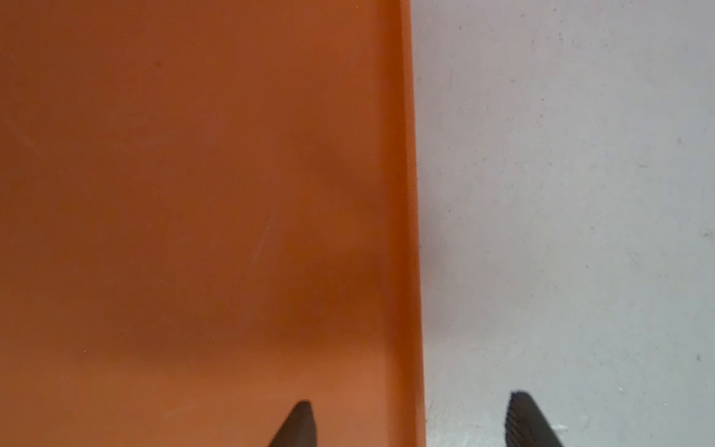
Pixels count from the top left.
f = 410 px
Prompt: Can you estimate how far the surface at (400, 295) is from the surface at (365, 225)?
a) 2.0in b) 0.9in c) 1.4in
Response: b) 0.9in

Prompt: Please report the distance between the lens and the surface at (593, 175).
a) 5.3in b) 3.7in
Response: a) 5.3in

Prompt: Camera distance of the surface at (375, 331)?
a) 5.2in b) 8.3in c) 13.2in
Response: a) 5.2in

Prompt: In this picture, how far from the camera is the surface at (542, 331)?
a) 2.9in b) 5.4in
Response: b) 5.4in

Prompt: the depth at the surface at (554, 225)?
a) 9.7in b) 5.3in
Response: b) 5.3in

